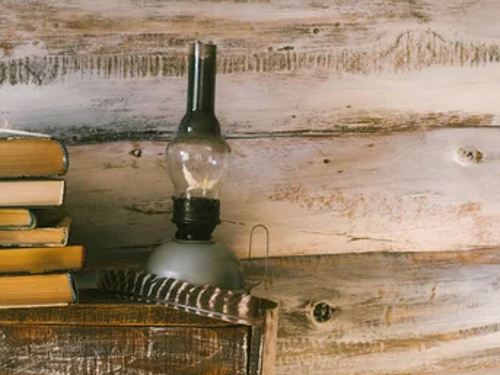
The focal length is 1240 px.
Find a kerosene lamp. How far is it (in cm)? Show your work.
Pixel: (198, 186)
Edges: (196, 282), (201, 43)
Size in pixels = √((201 - 196)² + (282 - 43)²) = 239 px
Real size ≈ 30.2 cm
Depth = focal length × real size / size in pixels = 1240 × 30.2 / 239 = 156.7 cm
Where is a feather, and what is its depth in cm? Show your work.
Pixel: (188, 296)
Edges: (99, 279), (273, 308)
Size in pixels = √((273 - 99)² + (308 - 279)²) = 176 px
Real size ≈ 21.1 cm
Depth = focal length × real size / size in pixels = 1240 × 21.1 / 176 = 148.7 cm
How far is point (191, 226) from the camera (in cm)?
156.2
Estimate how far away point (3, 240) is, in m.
1.469
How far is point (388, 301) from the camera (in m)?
1.751
